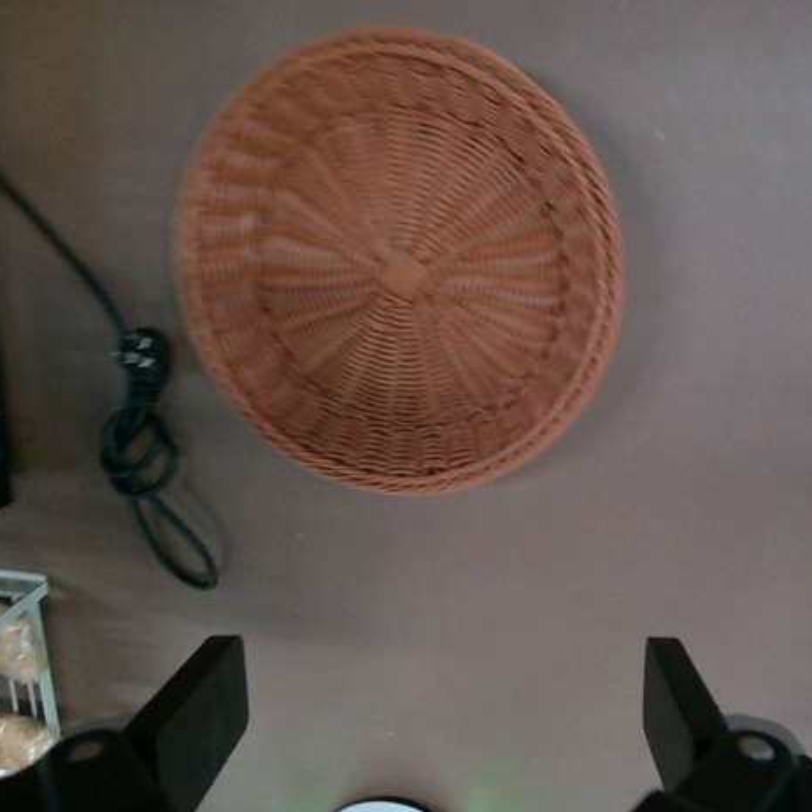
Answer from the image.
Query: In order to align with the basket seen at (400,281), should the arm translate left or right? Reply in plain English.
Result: To center on the basket seen at (400,281), the arm must translate left.
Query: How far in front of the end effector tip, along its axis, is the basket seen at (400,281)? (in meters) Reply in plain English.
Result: The basket seen at (400,281) lies ahead of the gripper tips, along the gripper axis, by 0.331 m.
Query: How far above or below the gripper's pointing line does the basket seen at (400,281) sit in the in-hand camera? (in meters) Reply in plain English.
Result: From the hand camera's perspective, the basket seen at (400,281) is offset from the gripper centerline by 0.102 m up.
